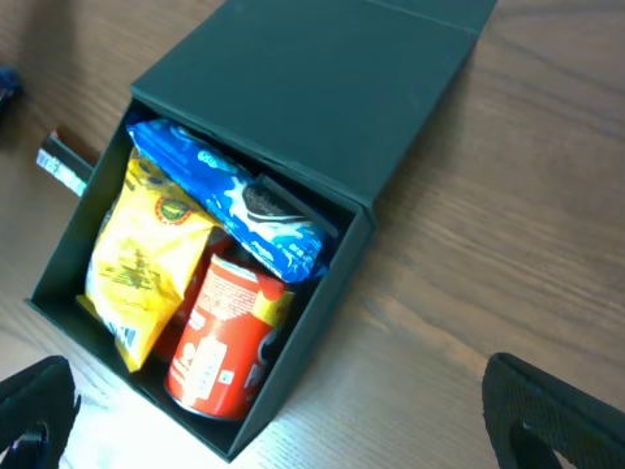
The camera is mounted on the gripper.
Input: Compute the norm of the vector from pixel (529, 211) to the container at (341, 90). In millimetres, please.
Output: 158
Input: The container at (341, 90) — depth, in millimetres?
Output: 301
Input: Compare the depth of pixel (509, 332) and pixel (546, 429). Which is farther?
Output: pixel (509, 332)
